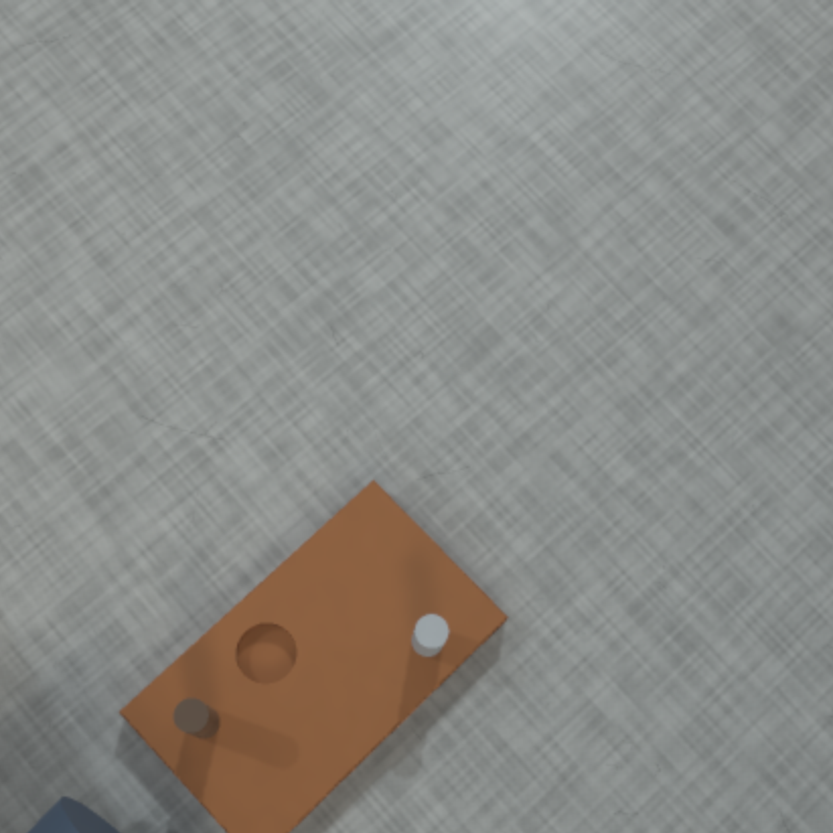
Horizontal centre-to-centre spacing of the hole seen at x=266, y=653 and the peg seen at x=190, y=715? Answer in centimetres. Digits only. 2
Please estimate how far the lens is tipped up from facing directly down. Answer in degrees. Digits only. 18
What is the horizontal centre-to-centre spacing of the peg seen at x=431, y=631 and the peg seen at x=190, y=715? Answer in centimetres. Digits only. 5
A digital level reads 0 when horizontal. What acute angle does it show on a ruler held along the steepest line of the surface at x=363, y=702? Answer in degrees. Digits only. 0
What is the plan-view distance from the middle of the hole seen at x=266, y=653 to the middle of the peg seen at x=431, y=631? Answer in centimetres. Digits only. 4
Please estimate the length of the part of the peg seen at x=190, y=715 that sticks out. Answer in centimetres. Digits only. 2
